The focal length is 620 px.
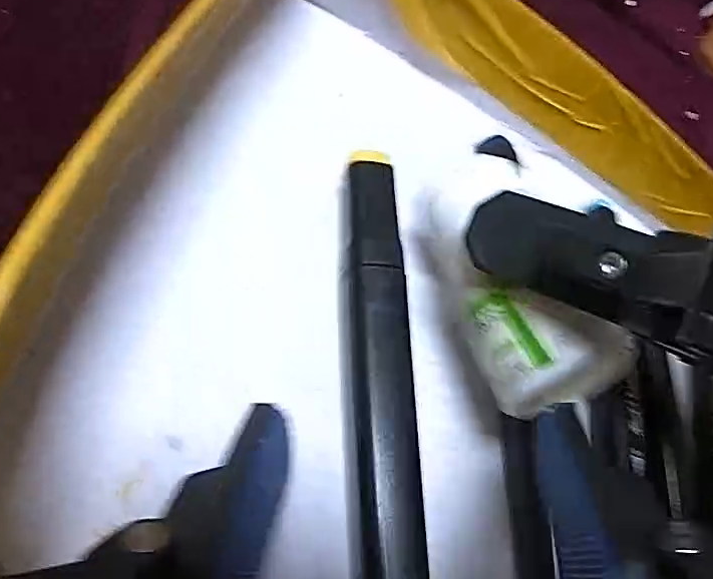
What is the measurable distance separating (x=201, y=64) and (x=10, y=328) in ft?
0.30

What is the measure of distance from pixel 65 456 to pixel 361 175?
97mm

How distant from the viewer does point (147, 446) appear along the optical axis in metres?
0.11

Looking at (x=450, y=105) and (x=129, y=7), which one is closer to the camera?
(x=129, y=7)

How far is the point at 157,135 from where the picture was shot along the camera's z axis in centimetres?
14.0

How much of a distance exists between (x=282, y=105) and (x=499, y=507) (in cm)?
12.0

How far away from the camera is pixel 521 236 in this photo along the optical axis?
0.12 meters

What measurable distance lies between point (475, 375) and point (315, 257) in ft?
0.17

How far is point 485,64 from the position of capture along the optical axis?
0.19 meters

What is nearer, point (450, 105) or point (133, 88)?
point (133, 88)

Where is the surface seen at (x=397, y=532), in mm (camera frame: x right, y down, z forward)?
(8, 49, 118)

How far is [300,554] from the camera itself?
11.7 cm

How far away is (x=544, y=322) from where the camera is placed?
0.13 meters

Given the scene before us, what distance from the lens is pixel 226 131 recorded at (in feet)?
0.50

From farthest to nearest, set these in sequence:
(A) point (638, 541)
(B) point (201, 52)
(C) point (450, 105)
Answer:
(C) point (450, 105) → (B) point (201, 52) → (A) point (638, 541)

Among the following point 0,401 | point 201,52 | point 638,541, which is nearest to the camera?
point 638,541

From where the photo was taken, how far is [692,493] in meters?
0.16

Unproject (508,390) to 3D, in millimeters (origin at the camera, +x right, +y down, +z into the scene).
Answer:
(34, 23, 134)

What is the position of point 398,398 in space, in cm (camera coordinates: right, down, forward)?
(0.9, 2.3, 13.0)

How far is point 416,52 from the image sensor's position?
191 mm

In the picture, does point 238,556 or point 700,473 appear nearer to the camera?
point 238,556

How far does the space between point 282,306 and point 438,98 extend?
0.322 ft
